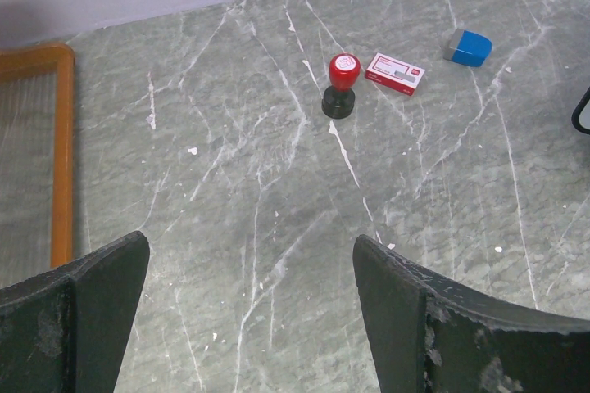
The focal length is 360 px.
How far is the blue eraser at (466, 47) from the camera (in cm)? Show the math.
True size: about 5.2 cm
Endpoints: (450, 42), (488, 55)
Apparent size = sqrt((488 - 450)^2 + (55 - 42)^2) = 40 px
Depth = focal length * true size / apparent size = 360 * 5.2 / 40 = 46.8 cm
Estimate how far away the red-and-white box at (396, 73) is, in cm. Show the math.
True size: about 6.7 cm
Endpoints: (370, 64), (418, 82)
Apparent size = sqrt((418 - 370)^2 + (82 - 64)^2) = 51 px
Depth = focal length * true size / apparent size = 360 * 6.7 / 51 = 47.3 cm
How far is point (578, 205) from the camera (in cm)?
38.7
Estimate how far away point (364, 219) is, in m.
0.393
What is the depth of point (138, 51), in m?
0.527
